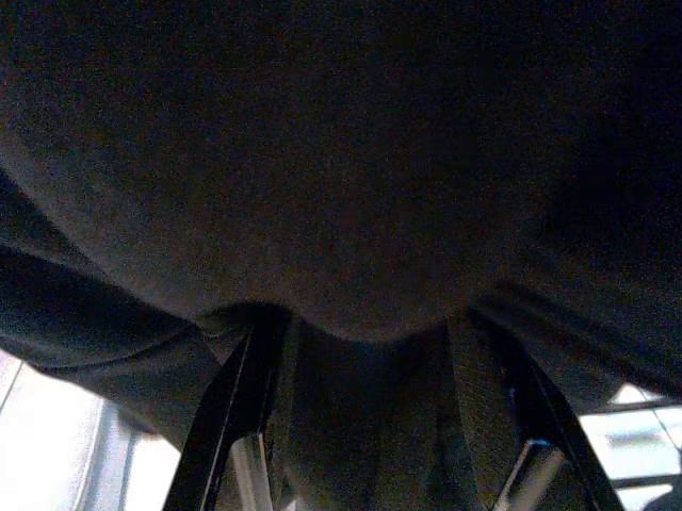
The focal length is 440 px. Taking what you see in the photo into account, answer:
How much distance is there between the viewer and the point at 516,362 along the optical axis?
8.2 cm

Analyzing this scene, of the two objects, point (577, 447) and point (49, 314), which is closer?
point (577, 447)

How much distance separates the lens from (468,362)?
3.39 inches

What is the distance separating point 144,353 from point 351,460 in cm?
7.3

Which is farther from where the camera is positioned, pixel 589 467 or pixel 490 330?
pixel 490 330

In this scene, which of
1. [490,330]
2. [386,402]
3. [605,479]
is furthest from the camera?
[386,402]

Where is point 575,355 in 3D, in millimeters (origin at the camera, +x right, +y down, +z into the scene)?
(48, 20, 88)

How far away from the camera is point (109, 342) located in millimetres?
94

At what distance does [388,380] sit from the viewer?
0.359ft

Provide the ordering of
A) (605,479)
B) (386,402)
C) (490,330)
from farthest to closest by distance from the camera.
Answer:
(386,402) → (490,330) → (605,479)

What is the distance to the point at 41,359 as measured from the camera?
101 mm

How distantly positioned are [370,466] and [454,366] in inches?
2.62

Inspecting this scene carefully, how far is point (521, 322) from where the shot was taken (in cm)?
8.4

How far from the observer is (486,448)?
0.261 ft

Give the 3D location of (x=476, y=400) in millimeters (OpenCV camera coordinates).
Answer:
(26, 28, 84)

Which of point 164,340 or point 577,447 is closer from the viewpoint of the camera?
point 577,447

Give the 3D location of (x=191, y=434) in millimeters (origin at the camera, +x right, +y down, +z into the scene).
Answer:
(-24, 28, 69)

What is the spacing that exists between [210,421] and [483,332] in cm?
5.2

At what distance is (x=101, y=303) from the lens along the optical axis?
0.092m

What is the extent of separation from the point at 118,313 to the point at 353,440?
0.258 ft

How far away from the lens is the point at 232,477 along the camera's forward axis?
67mm

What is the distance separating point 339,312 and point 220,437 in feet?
0.092
